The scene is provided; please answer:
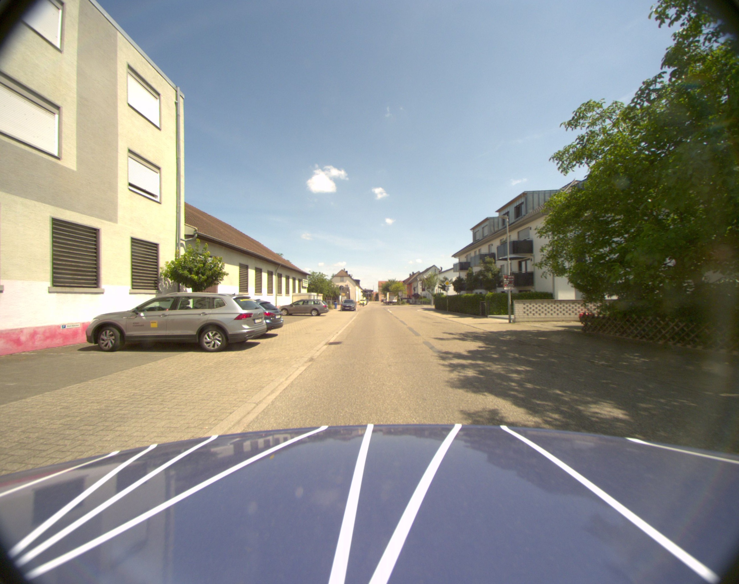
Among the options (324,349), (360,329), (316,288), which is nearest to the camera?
(324,349)

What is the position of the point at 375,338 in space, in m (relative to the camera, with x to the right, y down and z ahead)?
(0.21, 1.88, 11.27)

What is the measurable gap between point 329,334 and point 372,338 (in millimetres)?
2379

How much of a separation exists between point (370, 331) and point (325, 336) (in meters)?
2.58

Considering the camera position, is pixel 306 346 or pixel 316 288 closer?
pixel 306 346

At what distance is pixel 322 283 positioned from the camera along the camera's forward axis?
147 feet

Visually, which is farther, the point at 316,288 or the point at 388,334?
the point at 316,288

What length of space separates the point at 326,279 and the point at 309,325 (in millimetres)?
28817

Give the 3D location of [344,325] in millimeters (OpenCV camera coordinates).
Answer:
(-1634, 1872, 15800)

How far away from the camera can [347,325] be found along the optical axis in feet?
53.3

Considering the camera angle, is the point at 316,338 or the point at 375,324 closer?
the point at 316,338

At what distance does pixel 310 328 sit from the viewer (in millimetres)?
14494

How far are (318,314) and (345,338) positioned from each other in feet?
41.7

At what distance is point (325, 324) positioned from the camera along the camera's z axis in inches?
643

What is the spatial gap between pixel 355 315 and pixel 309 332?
11684mm

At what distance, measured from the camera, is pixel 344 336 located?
1160 cm

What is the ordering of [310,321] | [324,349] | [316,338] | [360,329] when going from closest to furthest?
[324,349]
[316,338]
[360,329]
[310,321]

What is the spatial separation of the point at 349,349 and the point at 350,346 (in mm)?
544

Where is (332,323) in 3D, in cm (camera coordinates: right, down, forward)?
(-251, 188, 1709)

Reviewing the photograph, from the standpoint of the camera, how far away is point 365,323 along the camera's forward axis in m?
17.3

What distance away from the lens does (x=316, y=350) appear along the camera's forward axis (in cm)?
849

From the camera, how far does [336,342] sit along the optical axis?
1021 cm

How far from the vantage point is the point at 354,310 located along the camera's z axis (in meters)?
32.9
